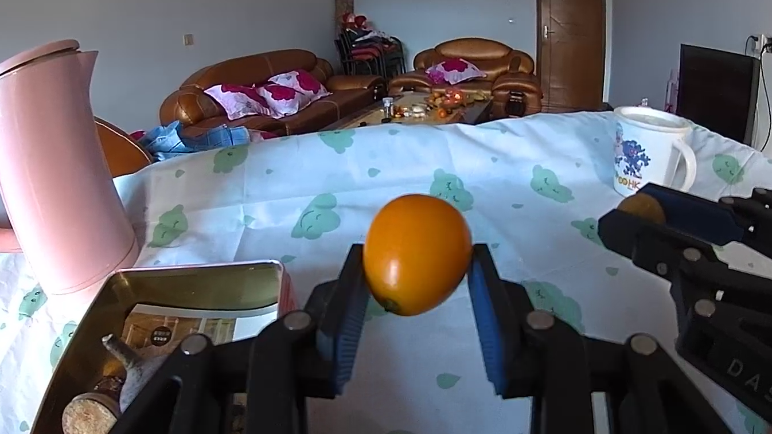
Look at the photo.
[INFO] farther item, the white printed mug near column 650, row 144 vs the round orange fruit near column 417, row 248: white printed mug
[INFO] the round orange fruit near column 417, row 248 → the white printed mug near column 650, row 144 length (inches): 13
